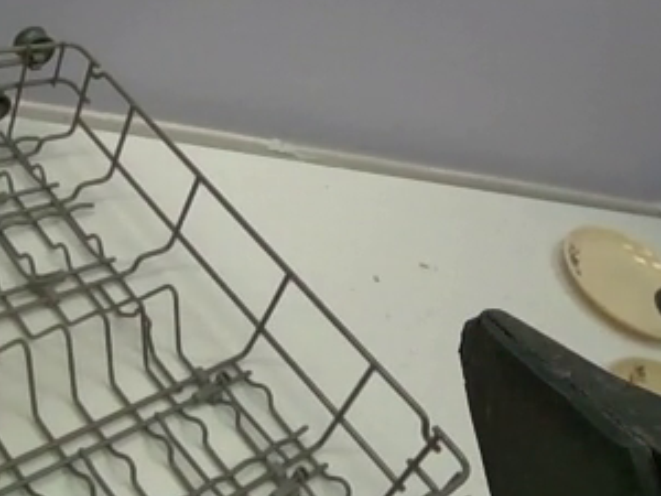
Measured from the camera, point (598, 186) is 101cm away.
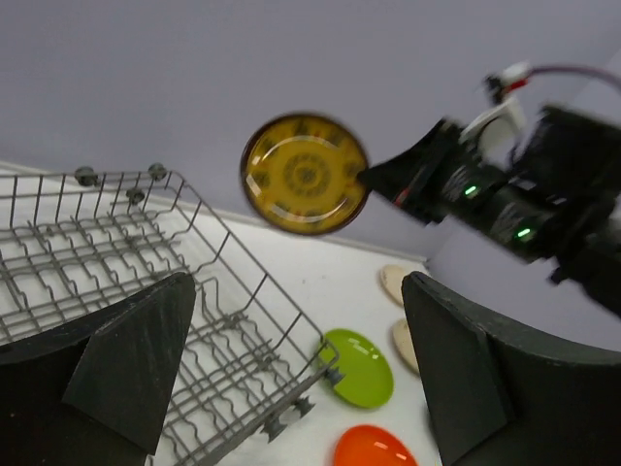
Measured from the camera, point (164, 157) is 71cm away.
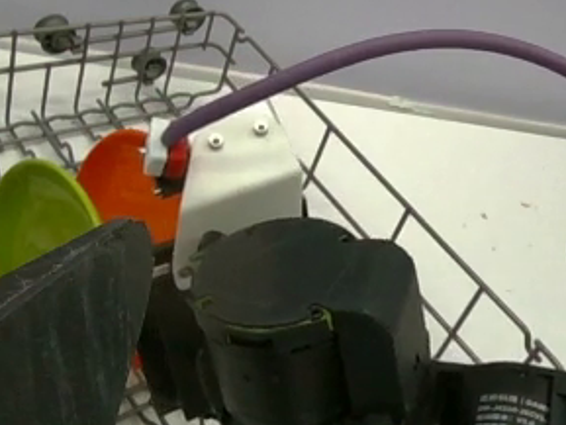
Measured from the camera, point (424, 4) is 76cm away.
